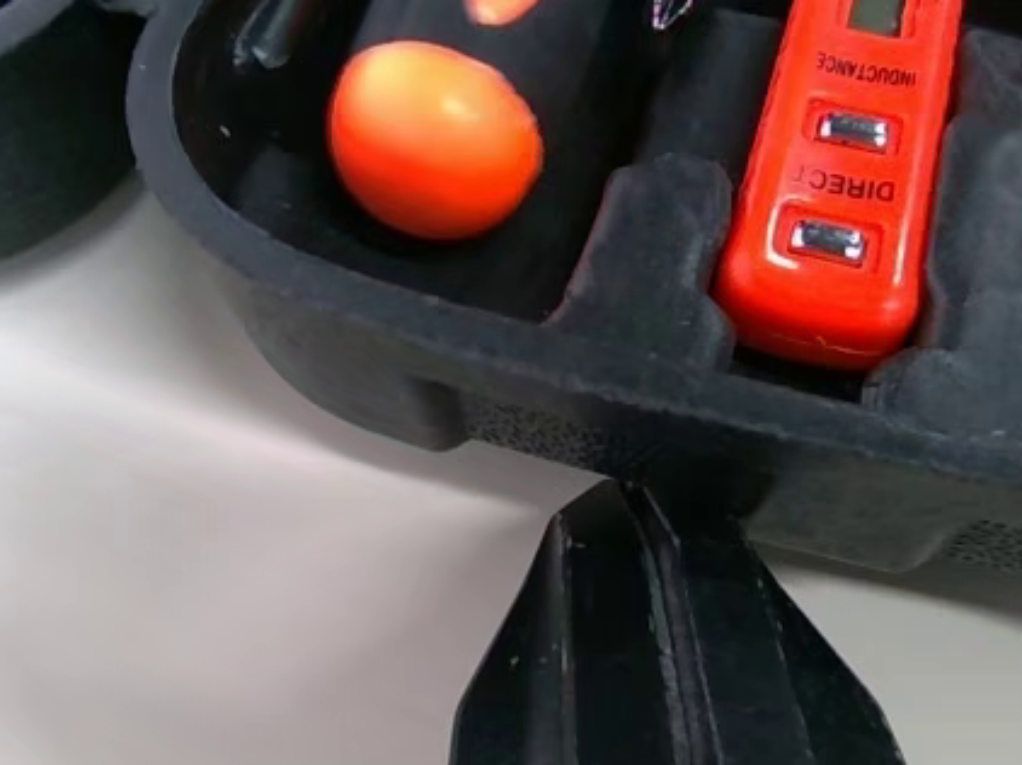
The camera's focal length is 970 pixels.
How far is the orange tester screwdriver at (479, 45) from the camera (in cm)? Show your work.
Physical size: about 2.5 cm
Edge pixels: (368, 8), (582, 79)
Size in pixels = sqrt((582 - 368)^2 + (79 - 8)^2) = 225 px
Depth = focal length * physical size / size in pixels = 970 * 2.5 / 225 = 10.8 cm
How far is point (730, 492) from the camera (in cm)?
8.6
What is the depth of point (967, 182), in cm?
9.6
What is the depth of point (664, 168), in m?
0.098
